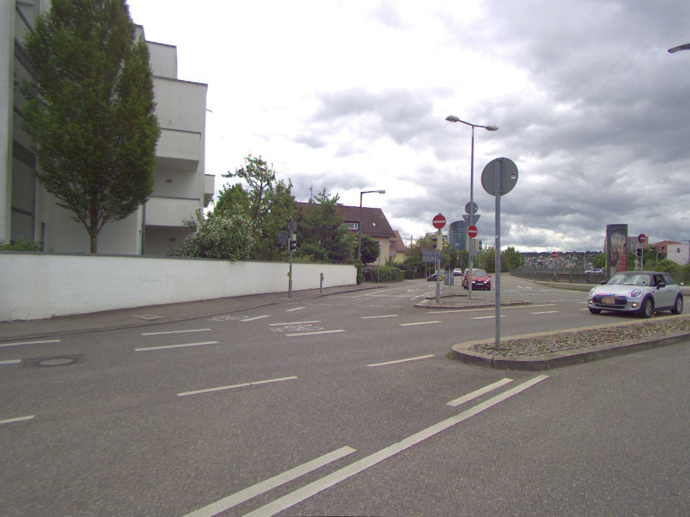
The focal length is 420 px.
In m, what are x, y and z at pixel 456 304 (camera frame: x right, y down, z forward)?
(4.06, 1.63, 15.51)

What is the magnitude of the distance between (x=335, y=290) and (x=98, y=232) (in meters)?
12.6

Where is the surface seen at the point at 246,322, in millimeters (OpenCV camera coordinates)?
(-2461, 1550, 10603)

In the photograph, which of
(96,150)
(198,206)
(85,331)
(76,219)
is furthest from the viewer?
(198,206)

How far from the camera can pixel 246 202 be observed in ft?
80.5

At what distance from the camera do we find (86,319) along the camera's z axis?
34.3 feet

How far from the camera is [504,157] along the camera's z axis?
6810 millimetres

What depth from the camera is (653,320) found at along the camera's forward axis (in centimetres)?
990

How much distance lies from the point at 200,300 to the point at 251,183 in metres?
7.71

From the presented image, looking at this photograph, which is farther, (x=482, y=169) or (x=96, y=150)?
(x=96, y=150)

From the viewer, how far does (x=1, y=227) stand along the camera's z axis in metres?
11.4

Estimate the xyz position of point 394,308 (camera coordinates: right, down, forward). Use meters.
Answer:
(1.67, 1.62, 14.38)

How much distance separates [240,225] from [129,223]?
4.45m

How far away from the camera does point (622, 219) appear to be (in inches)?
1333

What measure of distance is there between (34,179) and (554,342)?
52.4 ft

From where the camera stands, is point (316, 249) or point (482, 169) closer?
point (482, 169)

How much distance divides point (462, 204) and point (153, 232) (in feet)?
49.2

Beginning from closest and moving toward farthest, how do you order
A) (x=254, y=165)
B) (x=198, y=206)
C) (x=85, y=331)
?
(x=85, y=331)
(x=198, y=206)
(x=254, y=165)

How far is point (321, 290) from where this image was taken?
23412 mm

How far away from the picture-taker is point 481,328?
9.86 metres

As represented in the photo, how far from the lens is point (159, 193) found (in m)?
18.2

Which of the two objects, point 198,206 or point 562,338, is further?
point 198,206

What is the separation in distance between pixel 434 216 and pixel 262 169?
839 centimetres
